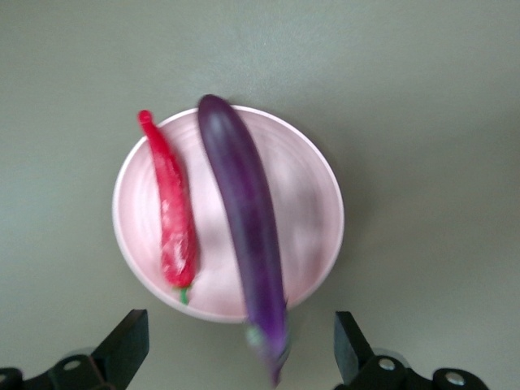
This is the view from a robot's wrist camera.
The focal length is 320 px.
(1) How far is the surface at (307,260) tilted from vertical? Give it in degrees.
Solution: 63
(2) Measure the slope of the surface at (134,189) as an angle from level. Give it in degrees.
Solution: 31
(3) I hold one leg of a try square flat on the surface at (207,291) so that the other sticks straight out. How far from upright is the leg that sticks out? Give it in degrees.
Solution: 26
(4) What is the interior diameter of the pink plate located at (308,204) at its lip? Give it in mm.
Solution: 188
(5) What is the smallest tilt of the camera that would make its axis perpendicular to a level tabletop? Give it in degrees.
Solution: 17
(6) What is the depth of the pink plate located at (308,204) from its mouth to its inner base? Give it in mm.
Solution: 23
